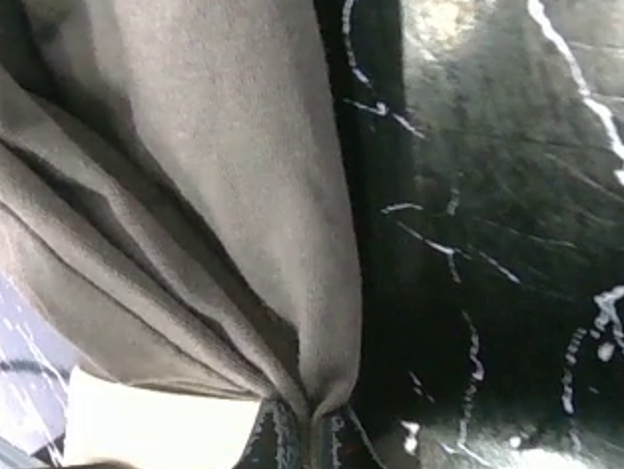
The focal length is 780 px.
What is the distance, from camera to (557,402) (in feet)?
0.366

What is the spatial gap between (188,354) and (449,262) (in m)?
0.059

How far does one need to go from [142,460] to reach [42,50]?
0.086 meters

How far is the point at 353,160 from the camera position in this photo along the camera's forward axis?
0.121 m

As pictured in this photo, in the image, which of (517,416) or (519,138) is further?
(517,416)

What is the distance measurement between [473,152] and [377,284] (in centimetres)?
3.3

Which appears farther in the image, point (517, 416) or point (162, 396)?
point (162, 396)

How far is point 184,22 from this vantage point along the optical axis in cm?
11.3

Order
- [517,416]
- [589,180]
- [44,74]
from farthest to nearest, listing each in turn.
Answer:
[44,74] → [517,416] → [589,180]

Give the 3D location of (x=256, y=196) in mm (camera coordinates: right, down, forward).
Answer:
(-9, -6, 123)

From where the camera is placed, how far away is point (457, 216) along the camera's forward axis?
111 mm

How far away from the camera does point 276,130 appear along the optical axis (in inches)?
4.51

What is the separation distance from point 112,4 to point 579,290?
83 mm

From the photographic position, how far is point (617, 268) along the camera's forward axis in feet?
0.314

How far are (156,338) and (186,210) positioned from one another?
30 millimetres

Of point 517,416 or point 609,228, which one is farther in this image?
point 517,416

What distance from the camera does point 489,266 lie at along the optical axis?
110mm

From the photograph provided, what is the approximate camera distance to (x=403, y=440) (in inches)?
5.61

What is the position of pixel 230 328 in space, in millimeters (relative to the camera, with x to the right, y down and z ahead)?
(-14, 17, 138)

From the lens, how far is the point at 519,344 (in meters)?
0.112

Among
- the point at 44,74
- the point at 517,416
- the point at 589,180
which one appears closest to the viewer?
the point at 589,180

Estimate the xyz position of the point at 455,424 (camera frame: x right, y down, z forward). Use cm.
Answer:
(2.5, 3.2, 13.0)
